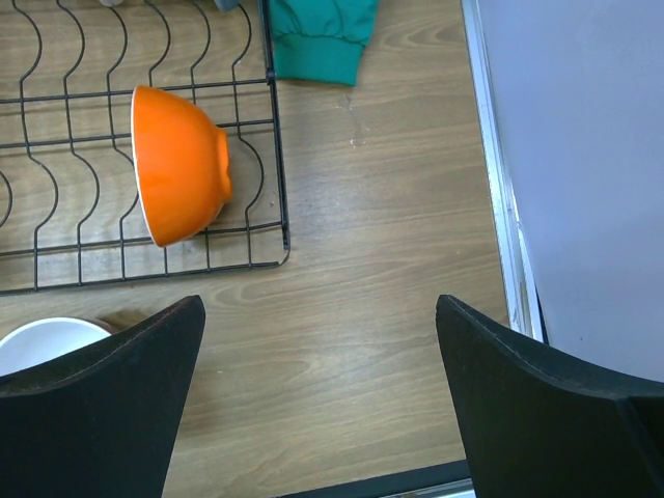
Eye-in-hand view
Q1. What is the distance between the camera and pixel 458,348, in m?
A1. Pixel 458,348 sits about 0.122 m away.

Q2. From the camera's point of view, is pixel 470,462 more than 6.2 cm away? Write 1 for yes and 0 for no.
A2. 1

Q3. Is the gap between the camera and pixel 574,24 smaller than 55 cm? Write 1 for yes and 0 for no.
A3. 1

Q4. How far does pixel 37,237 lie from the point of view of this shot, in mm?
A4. 357 mm or so.

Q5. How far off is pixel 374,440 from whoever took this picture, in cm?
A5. It's about 38.2 cm away.

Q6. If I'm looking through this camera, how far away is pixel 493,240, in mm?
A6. Roughly 396 mm from the viewpoint.

